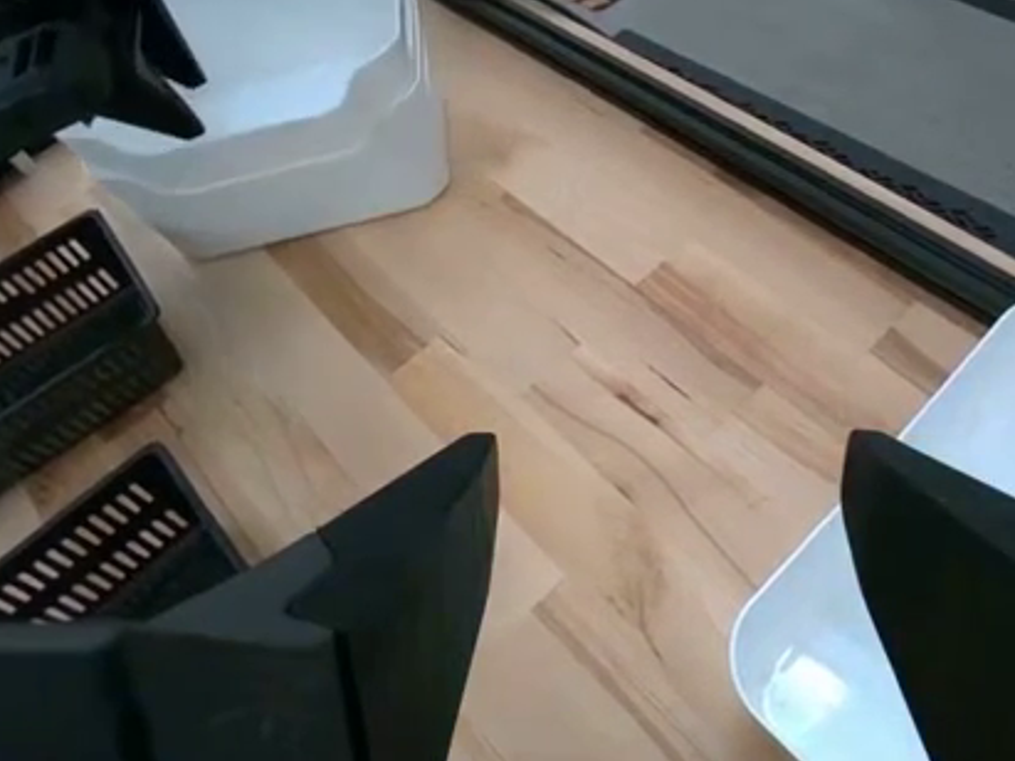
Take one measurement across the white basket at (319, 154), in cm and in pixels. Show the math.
True size ≈ 18.1 cm
Opposite edges: (72, 147), (424, 58)
Size in the image = √((424 − 72)² + (147 − 58)²) = 363 px
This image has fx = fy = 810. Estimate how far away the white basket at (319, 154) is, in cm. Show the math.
Distance from the camera = focal length × true size ÷ size in the image = 810 × 18.1 ÷ 363 = 40.4 cm
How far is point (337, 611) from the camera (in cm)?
6.1
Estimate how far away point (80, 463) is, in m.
0.426
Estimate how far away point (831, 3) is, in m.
1.834
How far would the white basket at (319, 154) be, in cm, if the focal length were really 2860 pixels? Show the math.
Distance from the camera = focal length × true size ÷ size in the image = 2860 × 18.1 ÷ 363 = 142.6 cm
